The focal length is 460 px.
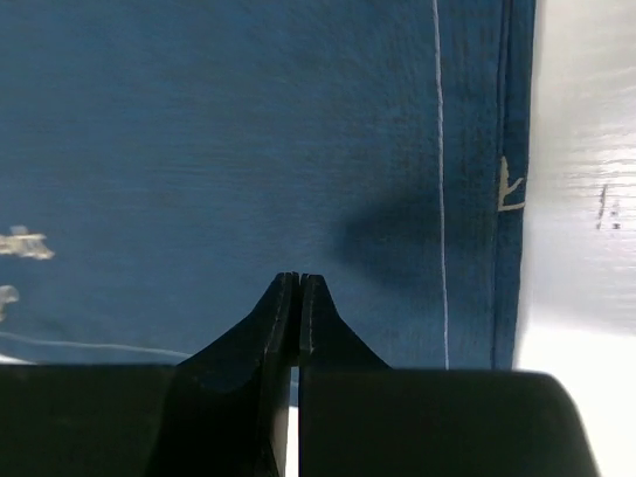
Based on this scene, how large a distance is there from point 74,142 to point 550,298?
0.18 metres

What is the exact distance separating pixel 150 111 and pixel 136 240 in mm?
66

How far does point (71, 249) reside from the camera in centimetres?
22.2

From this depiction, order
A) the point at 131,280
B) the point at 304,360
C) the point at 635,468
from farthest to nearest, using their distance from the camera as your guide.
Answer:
1. the point at 131,280
2. the point at 635,468
3. the point at 304,360

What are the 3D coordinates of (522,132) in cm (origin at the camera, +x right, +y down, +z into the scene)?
(5.2, -2.7, 11.6)

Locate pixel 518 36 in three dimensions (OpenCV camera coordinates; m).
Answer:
(0.046, -0.046, 0.103)

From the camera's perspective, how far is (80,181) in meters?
0.19

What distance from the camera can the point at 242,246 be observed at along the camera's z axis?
0.18 m

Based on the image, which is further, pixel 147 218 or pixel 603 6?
pixel 147 218

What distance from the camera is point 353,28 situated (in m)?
0.12

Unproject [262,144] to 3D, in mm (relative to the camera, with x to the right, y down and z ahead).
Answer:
(-18, -30, 147)

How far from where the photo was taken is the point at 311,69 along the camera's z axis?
0.13 m

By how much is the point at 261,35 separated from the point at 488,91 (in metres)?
0.06

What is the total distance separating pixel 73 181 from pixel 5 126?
34 mm

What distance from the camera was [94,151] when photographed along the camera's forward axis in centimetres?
17.7

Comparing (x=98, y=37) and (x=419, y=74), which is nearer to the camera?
(x=419, y=74)

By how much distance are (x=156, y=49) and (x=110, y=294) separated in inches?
5.45

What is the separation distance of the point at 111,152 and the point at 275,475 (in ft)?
0.45

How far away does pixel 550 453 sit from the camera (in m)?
0.03

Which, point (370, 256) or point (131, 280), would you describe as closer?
point (370, 256)

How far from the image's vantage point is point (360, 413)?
32 millimetres

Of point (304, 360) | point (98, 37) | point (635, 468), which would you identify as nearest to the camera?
point (304, 360)

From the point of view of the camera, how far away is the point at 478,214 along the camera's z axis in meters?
0.13
